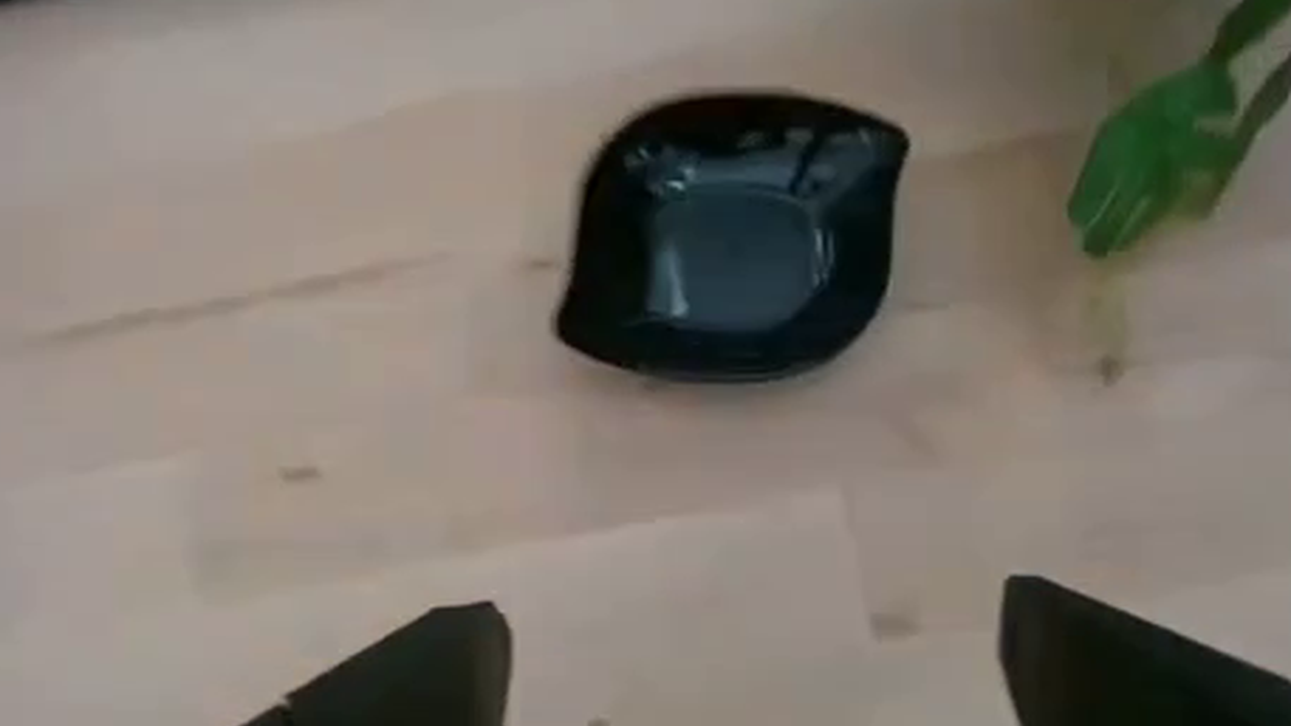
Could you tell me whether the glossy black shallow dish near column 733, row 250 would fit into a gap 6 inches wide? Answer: yes
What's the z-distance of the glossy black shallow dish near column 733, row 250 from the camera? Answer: roughly 0.260 meters
